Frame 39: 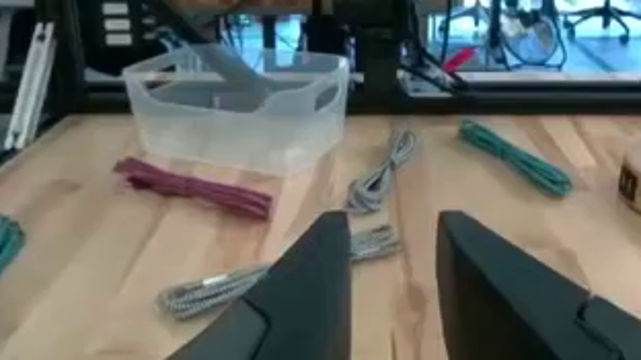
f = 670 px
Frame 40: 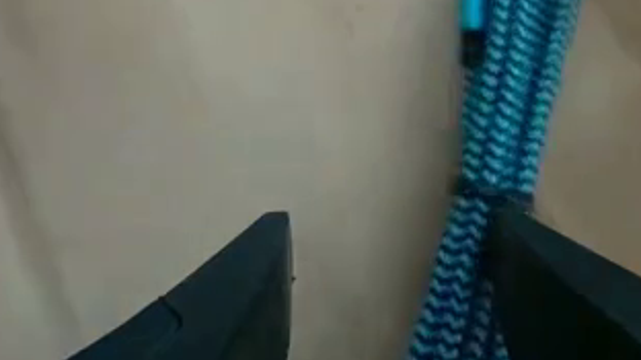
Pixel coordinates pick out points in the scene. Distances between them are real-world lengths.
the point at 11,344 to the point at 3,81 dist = 4.9 centimetres
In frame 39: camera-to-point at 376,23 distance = 71.3 centimetres
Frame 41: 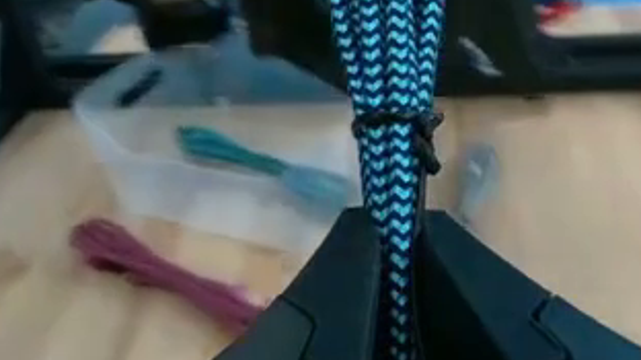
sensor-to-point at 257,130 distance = 53.6 centimetres
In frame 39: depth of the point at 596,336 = 6.6 centimetres
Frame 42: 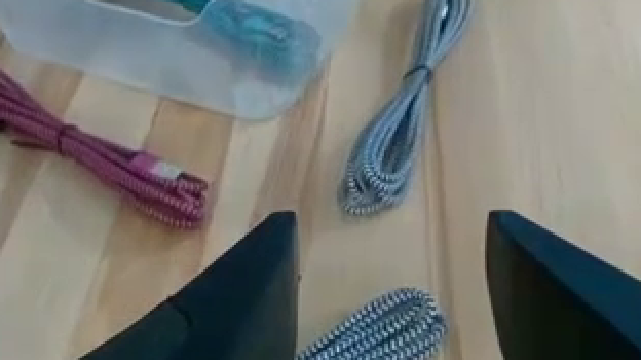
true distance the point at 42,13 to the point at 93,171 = 9.0 centimetres
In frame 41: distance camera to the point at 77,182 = 50.1 centimetres
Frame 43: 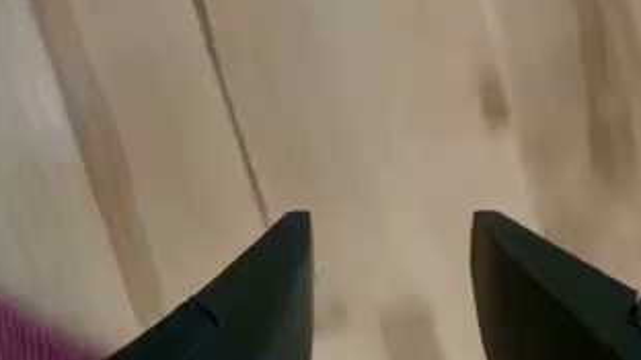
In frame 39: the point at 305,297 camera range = 7.6 centimetres
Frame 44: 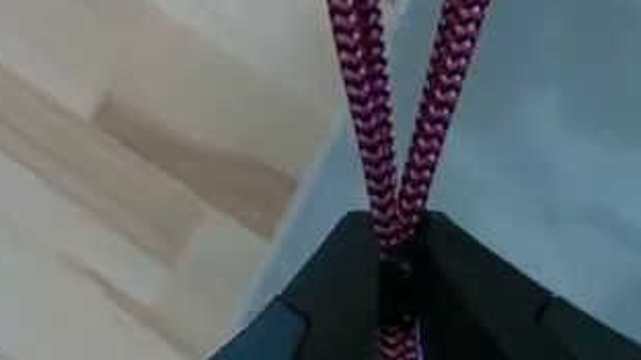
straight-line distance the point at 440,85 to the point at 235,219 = 13.7 centimetres
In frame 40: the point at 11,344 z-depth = 11.8 centimetres
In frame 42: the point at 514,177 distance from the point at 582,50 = 10.2 centimetres
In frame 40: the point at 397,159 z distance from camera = 12.5 centimetres
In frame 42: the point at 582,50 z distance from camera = 35.1 centimetres
